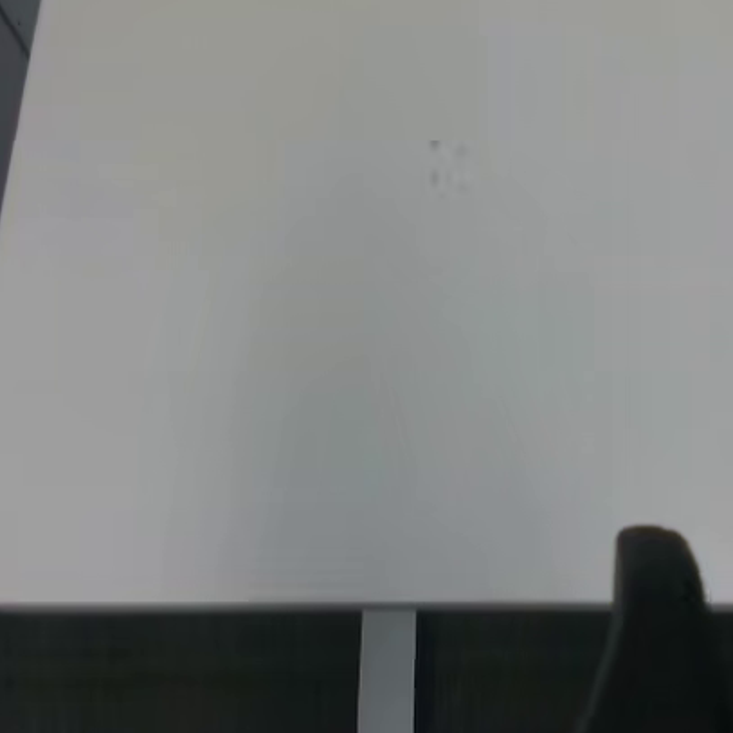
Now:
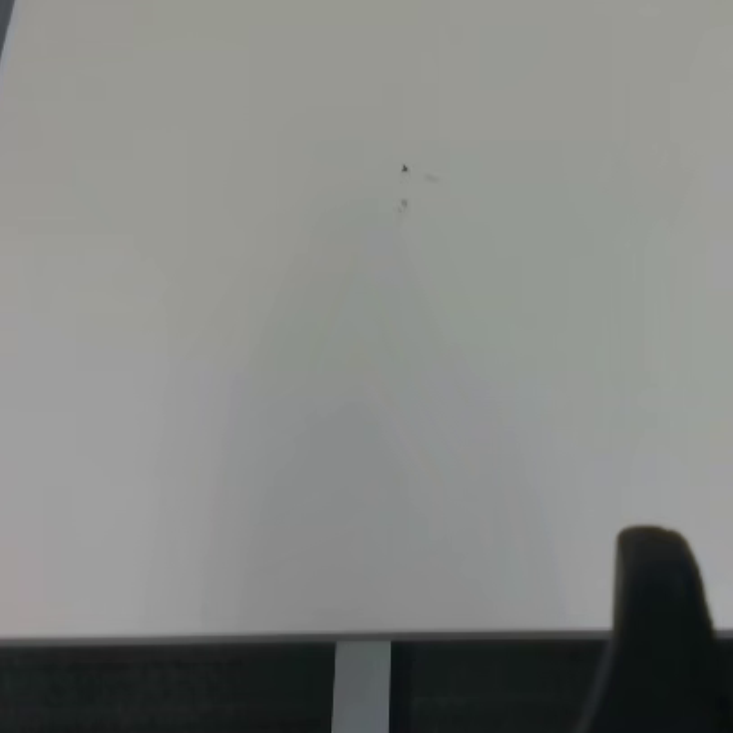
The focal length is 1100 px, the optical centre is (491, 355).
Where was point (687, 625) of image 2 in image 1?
on the gripper
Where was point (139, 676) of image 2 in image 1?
[171, 629]
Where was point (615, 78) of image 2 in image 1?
[641, 51]
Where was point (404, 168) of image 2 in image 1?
[434, 141]
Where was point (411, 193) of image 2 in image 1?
[436, 168]
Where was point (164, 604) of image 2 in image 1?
[196, 571]
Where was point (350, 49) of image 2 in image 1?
[376, 22]
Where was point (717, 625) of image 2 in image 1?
out of view
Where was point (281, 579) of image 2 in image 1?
[309, 548]
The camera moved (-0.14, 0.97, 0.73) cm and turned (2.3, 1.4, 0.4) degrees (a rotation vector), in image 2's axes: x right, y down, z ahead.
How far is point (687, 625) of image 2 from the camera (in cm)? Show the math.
Same point in image 1: it moves with the camera, so can't triangulate
Depth by eye ~ 10.1 cm
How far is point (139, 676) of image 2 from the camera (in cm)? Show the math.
Same point in image 1: (171, 629)
Lens distortion: small
Corrected for the turn = (171, 629) rotated by (-2.3, -1.4, -0.4) degrees = (140, 681)
Shift in y = 681 - 676 = 5 px, too small to triangulate
Depth by eye ~ 126.0 cm
